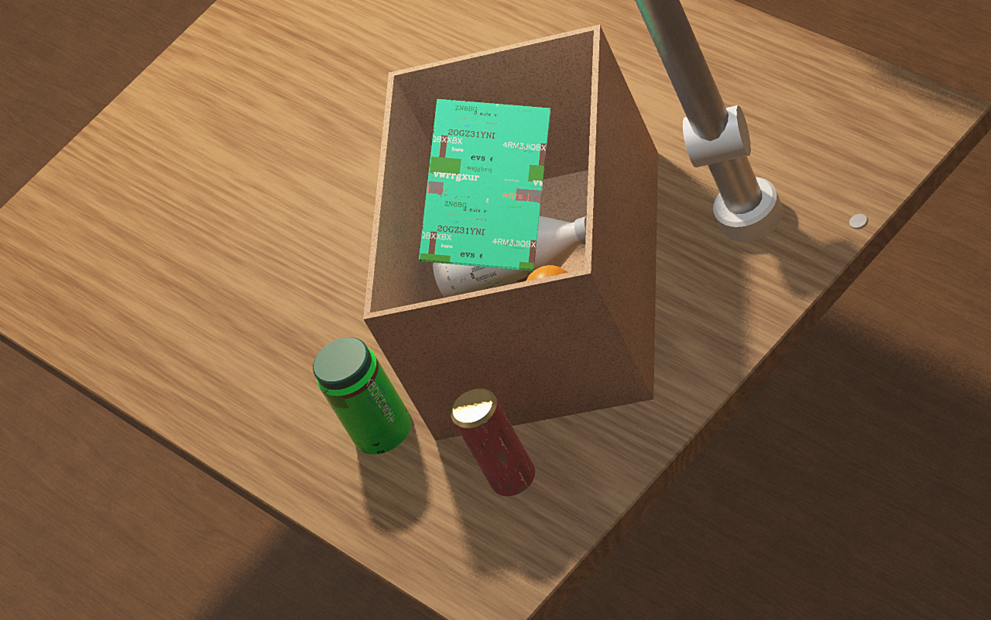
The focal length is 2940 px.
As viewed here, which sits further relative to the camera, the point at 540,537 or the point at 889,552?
the point at 889,552

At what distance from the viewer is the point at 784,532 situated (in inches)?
160.04

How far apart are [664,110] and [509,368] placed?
481mm

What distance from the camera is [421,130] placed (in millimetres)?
3489

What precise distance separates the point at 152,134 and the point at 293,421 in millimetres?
599

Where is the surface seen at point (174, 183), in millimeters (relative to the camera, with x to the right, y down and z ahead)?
(-413, -163, 3787)

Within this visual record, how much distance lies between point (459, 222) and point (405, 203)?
0.339 feet

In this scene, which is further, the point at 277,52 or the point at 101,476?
the point at 101,476

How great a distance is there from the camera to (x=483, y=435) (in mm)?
3166

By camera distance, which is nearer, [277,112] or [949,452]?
[277,112]

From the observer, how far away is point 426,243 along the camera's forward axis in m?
3.30

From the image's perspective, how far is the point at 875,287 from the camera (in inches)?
169.04

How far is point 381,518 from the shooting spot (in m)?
3.29

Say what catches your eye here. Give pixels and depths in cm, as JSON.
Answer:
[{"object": "jar", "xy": [361, 395], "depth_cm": 327.8}, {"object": "can", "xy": [493, 442], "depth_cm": 317.6}]

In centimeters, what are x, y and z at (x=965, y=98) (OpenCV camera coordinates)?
(54.2, -24.4, 339.5)

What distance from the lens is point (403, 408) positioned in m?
3.35

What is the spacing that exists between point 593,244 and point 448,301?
167 millimetres

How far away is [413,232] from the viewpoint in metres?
3.38
